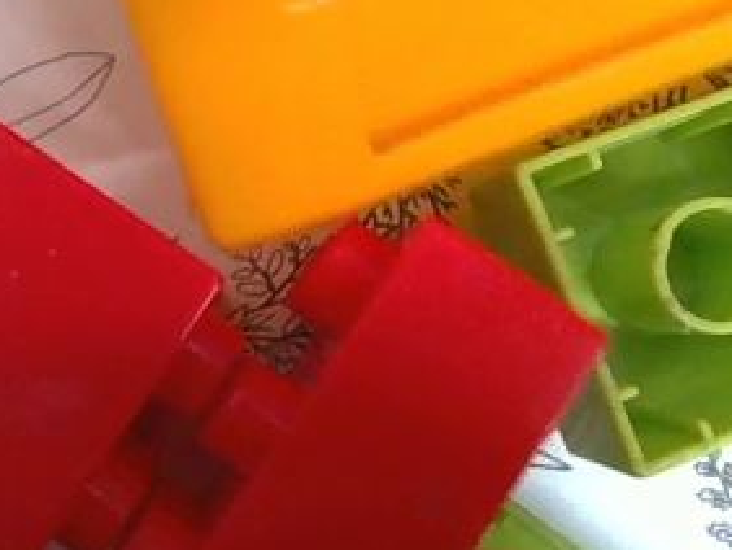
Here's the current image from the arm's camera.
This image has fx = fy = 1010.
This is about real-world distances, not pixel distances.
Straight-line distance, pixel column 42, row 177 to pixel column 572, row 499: 7.3 cm.
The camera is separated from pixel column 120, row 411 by 8.2 cm.
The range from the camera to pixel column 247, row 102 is 8.7 cm.
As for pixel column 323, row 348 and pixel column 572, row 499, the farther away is pixel column 572, row 499.
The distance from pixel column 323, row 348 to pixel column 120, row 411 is 1.9 cm.
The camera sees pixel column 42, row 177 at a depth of 8.2 cm.
